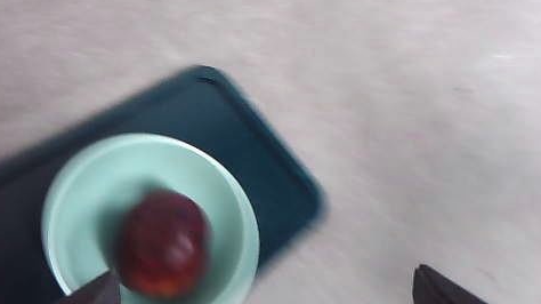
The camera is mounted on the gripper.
<question>How wide is the plum, so I know how far to open the claw (centimeters)?</question>
<answer>5.4 centimetres</answer>
<question>dist the pale green bowl near [108, 175] to the plum near [162, 232] (centimeters)?</question>
<answer>5.9 centimetres</answer>
